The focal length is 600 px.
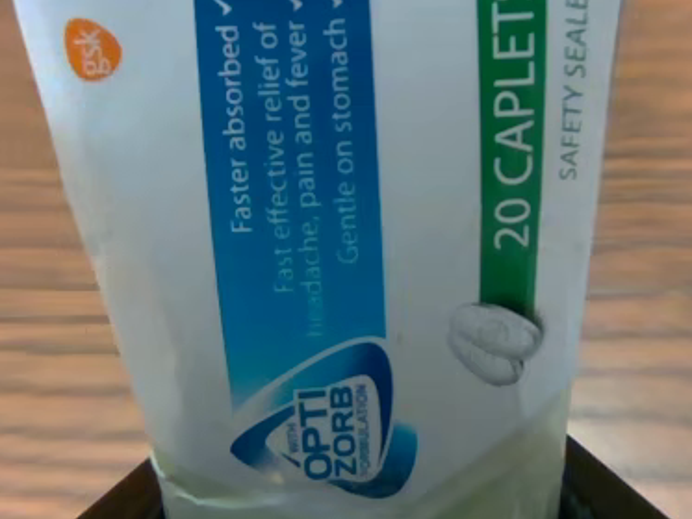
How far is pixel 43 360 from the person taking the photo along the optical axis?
0.507 ft

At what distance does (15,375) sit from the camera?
15.6cm

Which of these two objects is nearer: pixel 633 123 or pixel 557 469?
pixel 557 469

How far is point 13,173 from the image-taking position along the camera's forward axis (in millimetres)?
143

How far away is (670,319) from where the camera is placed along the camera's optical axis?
141 mm

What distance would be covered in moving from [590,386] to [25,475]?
0.488 ft

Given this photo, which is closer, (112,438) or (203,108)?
(203,108)

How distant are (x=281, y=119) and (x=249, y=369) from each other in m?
0.022

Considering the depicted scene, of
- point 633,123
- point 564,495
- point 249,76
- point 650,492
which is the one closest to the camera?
point 249,76

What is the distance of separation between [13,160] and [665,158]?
0.150m

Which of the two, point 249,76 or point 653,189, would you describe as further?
point 653,189

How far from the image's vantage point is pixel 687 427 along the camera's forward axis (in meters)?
0.148

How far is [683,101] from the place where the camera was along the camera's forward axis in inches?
5.07

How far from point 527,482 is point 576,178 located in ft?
0.105

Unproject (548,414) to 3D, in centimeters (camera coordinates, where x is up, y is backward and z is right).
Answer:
(-1.5, -5.8, 1.9)

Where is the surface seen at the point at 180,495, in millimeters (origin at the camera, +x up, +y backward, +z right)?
(-24, -63, -17)

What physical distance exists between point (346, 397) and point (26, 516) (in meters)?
0.152

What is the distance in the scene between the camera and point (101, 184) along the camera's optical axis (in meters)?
0.050

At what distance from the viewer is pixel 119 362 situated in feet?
0.503

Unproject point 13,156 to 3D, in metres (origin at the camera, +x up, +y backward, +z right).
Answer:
(0.024, -0.142, -0.078)

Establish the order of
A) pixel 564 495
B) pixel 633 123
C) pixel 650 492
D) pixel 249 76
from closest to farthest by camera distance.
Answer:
pixel 249 76 → pixel 564 495 → pixel 633 123 → pixel 650 492

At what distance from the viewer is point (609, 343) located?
14.4 cm

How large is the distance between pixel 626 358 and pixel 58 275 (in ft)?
0.457
